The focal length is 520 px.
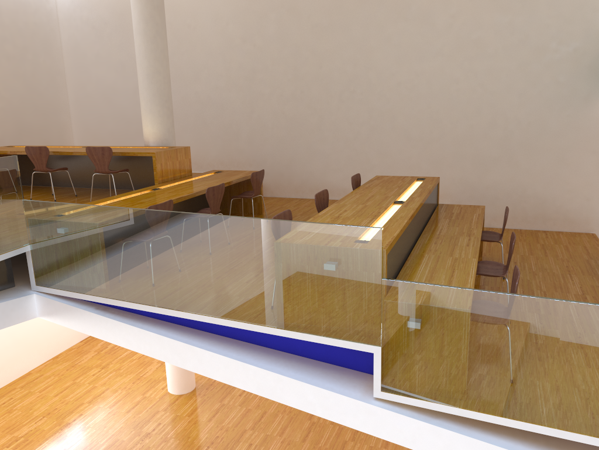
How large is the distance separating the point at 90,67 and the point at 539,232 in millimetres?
7861

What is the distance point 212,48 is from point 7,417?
6.44 metres

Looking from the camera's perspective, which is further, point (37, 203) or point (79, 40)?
point (79, 40)

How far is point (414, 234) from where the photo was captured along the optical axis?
4488 millimetres

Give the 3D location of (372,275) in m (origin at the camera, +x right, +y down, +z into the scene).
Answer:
(0.45, 0.31, 3.20)

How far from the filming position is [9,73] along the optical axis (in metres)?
8.36

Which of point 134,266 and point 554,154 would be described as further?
point 554,154

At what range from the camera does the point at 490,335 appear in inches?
117

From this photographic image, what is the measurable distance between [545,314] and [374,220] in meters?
1.54

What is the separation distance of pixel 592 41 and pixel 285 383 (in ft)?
19.1

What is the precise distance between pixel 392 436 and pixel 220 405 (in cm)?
483

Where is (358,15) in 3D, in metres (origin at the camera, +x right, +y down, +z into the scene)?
(0.84, -2.99, 7.41)

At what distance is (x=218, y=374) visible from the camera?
3846mm

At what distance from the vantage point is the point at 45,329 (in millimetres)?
9348

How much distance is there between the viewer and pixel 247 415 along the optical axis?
735 cm

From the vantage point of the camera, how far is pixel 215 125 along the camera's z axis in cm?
861

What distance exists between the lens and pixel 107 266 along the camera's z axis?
4162 millimetres

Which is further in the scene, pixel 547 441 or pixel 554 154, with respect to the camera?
pixel 554 154

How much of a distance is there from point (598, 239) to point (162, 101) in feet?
19.6

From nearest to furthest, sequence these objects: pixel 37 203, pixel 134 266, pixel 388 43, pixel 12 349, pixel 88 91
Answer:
1. pixel 134 266
2. pixel 37 203
3. pixel 388 43
4. pixel 12 349
5. pixel 88 91

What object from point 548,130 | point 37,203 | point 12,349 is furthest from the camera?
point 12,349

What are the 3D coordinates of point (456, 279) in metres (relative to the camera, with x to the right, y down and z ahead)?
(1.09, 0.38, 3.59)

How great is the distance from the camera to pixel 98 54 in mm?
9096
